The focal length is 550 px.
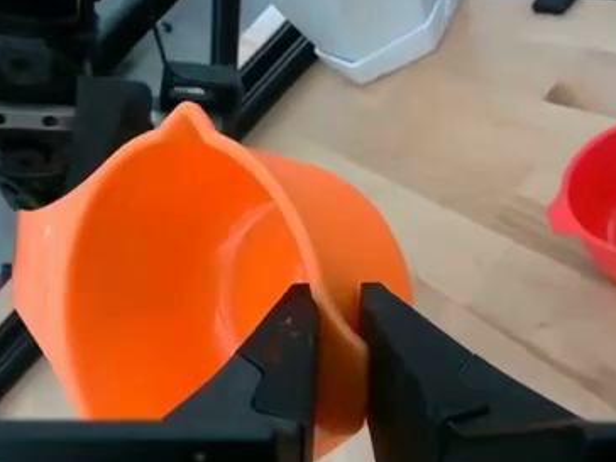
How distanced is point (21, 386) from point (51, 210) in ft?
1.377

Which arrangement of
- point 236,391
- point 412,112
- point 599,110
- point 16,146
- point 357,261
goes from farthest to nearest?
point 412,112, point 599,110, point 16,146, point 357,261, point 236,391

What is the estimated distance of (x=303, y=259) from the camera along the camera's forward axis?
0.102 meters

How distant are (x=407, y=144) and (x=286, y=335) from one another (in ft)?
1.101

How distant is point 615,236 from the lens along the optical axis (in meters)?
0.269

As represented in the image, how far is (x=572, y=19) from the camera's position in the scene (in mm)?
380

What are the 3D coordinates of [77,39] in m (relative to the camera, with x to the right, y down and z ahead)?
(-0.095, -0.079, 0.220)

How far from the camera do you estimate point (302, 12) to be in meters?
0.434

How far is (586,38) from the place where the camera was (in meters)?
0.364

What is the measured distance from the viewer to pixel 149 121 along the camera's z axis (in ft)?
0.755

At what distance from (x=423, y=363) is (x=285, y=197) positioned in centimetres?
4.7

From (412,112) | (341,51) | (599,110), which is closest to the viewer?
(599,110)

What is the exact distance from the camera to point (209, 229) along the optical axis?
15.5 cm

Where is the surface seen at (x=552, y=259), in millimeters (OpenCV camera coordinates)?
(126, 15, 287)

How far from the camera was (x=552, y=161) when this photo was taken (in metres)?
0.322

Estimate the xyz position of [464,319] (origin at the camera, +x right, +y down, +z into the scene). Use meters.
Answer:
(0.083, 0.047, 0.295)

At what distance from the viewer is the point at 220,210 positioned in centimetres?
15.2

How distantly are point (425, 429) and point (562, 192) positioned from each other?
21.9cm

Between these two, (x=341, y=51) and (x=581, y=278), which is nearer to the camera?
(x=581, y=278)

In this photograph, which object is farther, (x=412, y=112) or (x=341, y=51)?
(x=341, y=51)

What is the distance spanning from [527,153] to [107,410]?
28.6 cm

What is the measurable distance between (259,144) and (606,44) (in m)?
0.284

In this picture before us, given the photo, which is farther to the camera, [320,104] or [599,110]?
[320,104]
